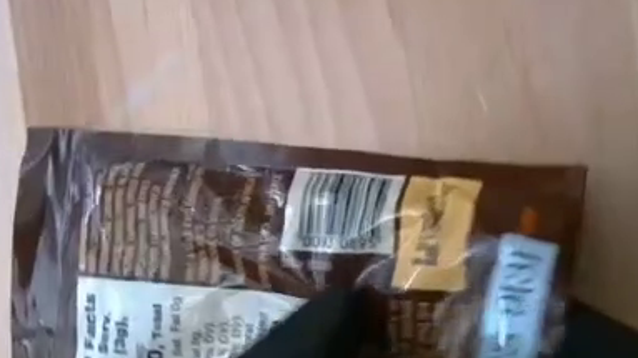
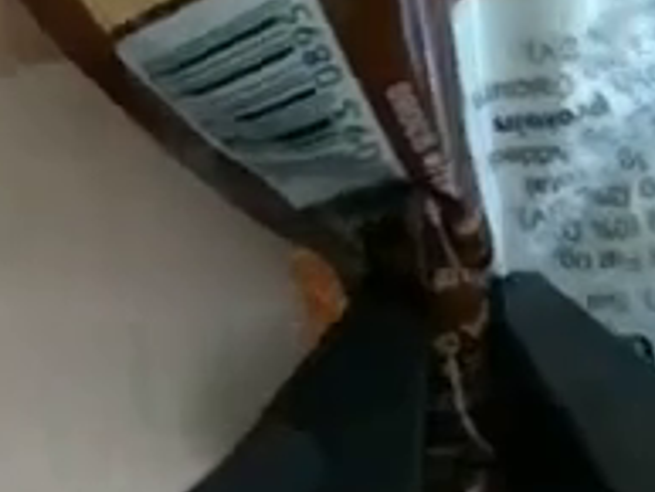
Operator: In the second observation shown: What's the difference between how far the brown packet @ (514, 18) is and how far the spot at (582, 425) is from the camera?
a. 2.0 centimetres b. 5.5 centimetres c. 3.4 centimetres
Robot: a
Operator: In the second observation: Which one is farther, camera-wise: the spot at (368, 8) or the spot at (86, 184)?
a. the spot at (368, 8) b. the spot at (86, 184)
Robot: b
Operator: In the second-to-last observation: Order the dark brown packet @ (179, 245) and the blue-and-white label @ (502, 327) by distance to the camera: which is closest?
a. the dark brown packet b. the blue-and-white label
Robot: b
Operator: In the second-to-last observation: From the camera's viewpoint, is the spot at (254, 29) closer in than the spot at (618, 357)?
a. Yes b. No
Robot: b
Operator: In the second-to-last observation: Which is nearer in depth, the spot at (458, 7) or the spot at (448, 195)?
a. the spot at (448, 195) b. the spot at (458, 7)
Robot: a
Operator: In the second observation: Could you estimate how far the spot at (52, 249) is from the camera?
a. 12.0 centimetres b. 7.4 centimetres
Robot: a
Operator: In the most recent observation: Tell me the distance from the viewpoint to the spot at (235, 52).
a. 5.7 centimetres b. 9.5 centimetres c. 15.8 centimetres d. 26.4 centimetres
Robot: b
